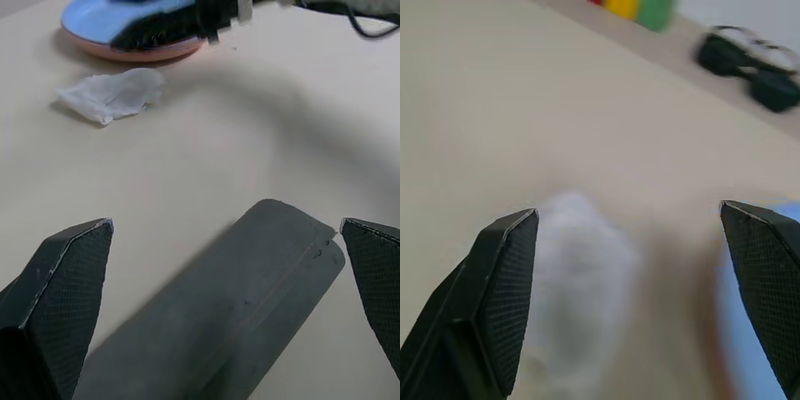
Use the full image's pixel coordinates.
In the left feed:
depth at the surface at (233, 243): 18.0 cm
the salmon pink plate at (139, 54) range from camera: 37.0 cm
camera-to-surface at (218, 351) distance: 14.0 cm
the surface at (124, 336) depth value: 14.8 cm
farther of the surface at (318, 131) and the surface at (387, 276): The surface at (318, 131)
the surface at (53, 98) camera range: 34.0 cm
